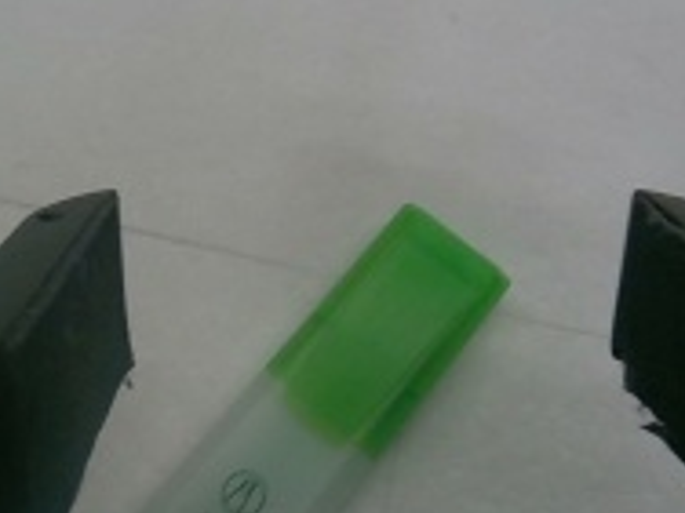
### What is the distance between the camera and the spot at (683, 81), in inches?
approx. 6.6 in

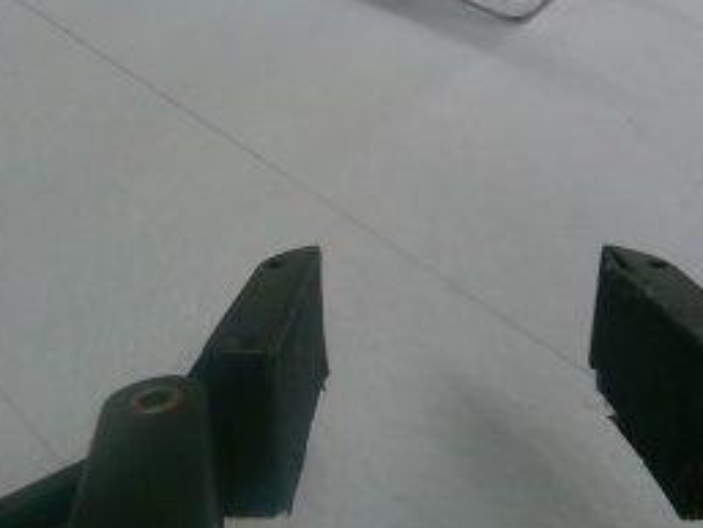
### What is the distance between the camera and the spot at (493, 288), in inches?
approx. 6.2 in

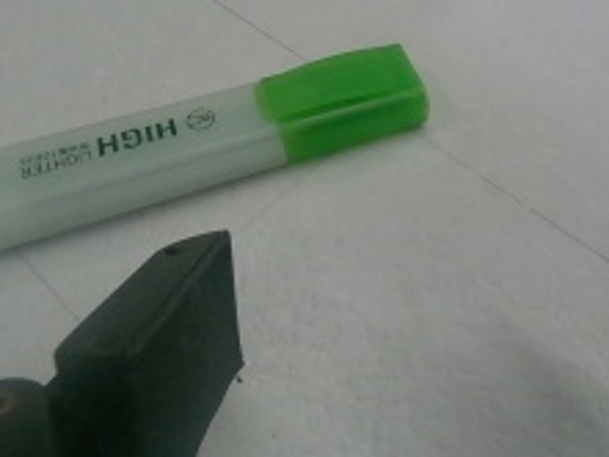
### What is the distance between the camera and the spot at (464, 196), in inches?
approx. 5.9 in

